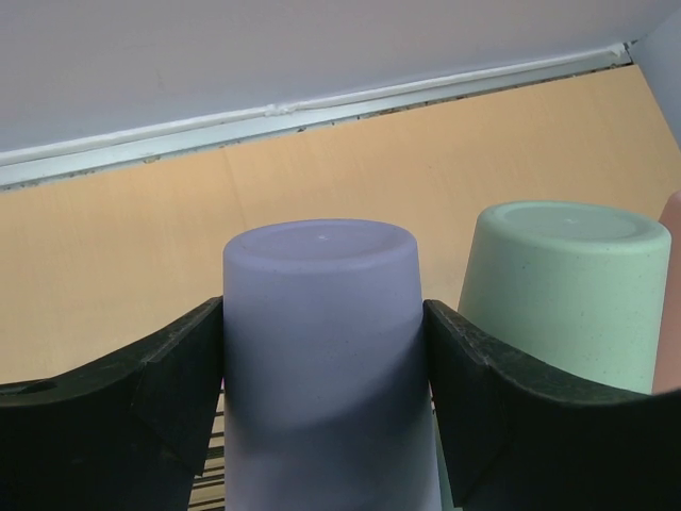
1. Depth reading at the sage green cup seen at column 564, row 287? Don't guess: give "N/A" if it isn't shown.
12.9 centimeters
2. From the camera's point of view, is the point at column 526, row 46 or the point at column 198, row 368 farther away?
The point at column 526, row 46
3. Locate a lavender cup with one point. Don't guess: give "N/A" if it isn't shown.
column 318, row 287
